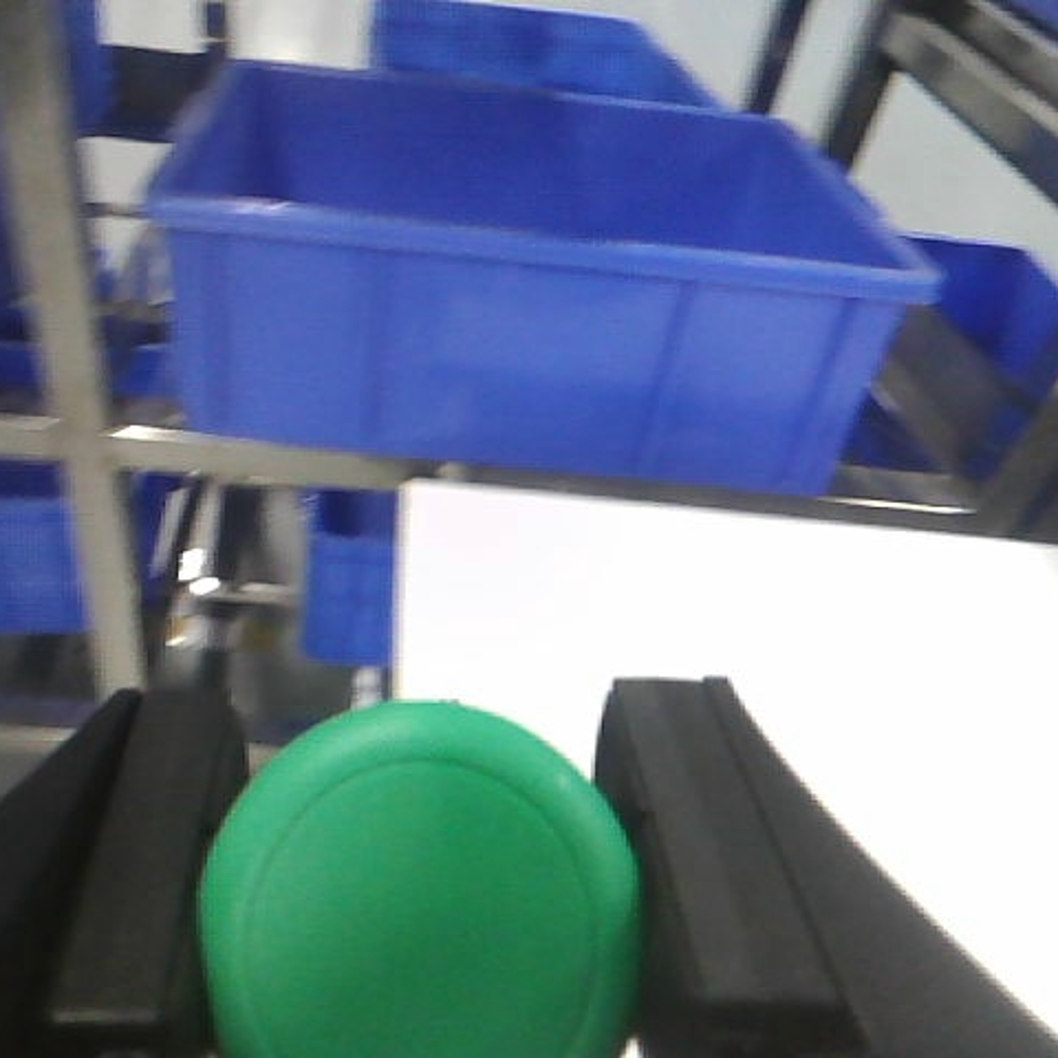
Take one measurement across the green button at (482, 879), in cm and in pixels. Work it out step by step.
Real size ~ 3.7 cm
Edges: (203, 879), (638, 879)
Size in the image = 638 - 203 = 435 px
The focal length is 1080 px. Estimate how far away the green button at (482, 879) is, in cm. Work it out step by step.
Depth = focal length * real size / size in the image = 1080 * 3.7 / 435 = 9.2 cm
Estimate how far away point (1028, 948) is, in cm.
49.8
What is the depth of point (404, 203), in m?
0.96
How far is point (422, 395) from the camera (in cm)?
70.8
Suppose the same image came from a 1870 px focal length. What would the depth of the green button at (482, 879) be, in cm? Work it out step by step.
Depth = focal length * real size / size in the image = 1870 * 3.7 / 435 = 15.9 cm
